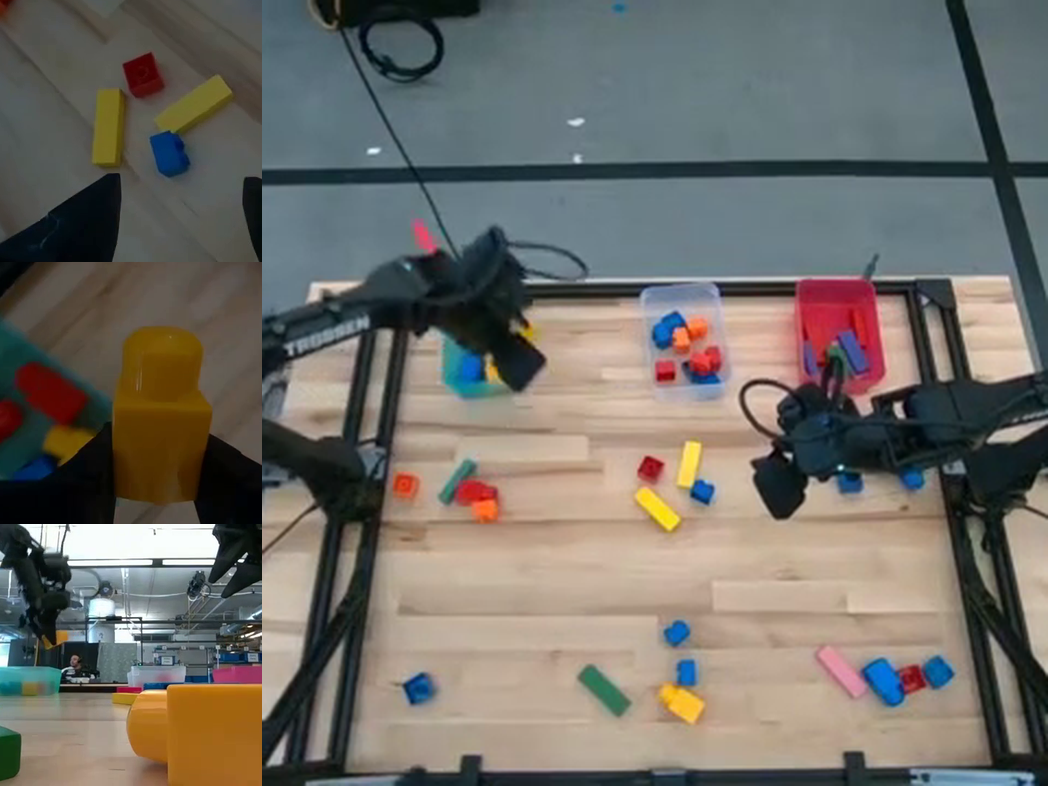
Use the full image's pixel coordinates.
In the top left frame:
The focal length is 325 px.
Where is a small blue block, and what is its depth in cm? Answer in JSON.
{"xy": [170, 152], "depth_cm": 26.8}
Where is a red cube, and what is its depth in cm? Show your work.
Location: (144, 73)
Edge pixels: (136, 58), (150, 95)
Apparent size = √((150 - 136)² + (95 - 58)²) = 40 px
Actual size ≈ 3.8 cm
Distance from the camera = focal length · actual size / apparent size = 325 · 3.8 / 40 = 30.9 cm
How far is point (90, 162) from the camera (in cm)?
32.2
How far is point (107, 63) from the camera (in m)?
0.350
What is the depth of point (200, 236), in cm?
27.4
